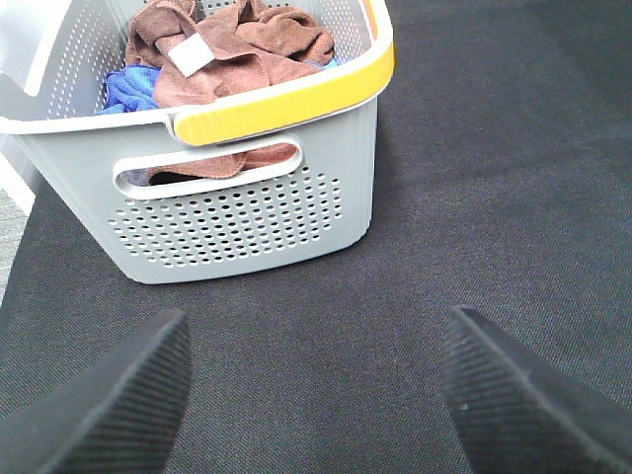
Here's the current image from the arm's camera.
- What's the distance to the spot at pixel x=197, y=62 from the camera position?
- 17.6 inches
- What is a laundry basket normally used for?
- It is normally used for holding and carrying clothes or other laundry.
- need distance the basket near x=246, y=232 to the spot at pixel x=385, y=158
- 7.7 inches
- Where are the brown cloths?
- The brown cloths are in the basket.
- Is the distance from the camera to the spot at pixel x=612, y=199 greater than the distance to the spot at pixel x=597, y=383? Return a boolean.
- true
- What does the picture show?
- A plastic container with cloths inside sits on a dark fabric-like surface, with two blurry dark gripper fingers in the foreground.
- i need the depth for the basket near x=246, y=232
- 15.1 inches
